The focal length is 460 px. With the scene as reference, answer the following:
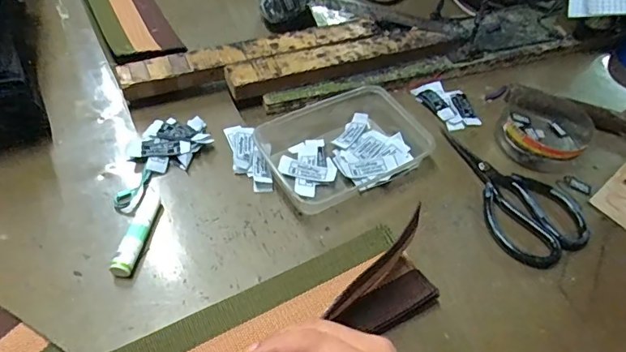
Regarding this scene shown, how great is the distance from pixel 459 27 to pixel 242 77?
0.998ft

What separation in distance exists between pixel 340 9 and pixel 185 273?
1.328 ft

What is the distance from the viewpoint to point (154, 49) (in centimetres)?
53.9

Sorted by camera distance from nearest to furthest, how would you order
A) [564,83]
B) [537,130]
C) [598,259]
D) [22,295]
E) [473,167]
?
[22,295] < [598,259] < [473,167] < [537,130] < [564,83]

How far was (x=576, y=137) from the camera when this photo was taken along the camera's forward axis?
1.822 feet

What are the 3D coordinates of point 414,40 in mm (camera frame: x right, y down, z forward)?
(132, -175, 602)

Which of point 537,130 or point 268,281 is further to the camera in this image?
point 537,130

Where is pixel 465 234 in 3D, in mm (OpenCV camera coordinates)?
(152, 59, 462)

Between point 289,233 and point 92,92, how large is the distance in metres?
0.295

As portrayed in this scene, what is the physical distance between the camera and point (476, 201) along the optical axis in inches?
19.25

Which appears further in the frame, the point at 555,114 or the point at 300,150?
the point at 555,114

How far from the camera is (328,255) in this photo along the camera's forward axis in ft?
1.406

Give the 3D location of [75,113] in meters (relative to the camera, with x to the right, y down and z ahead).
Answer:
(-0.268, -0.071, 0.523)

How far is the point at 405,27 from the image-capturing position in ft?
2.021

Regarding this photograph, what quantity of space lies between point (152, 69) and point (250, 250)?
243mm

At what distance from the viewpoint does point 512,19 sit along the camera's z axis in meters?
0.692

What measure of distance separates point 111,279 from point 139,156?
13.5cm

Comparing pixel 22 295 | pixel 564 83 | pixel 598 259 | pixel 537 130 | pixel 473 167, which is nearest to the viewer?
pixel 22 295

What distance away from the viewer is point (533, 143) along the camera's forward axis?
19.81 inches

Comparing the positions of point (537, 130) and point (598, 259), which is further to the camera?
point (537, 130)

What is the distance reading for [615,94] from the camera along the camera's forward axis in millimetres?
630

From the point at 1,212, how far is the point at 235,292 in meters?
0.236

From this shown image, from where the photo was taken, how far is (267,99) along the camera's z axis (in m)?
0.544
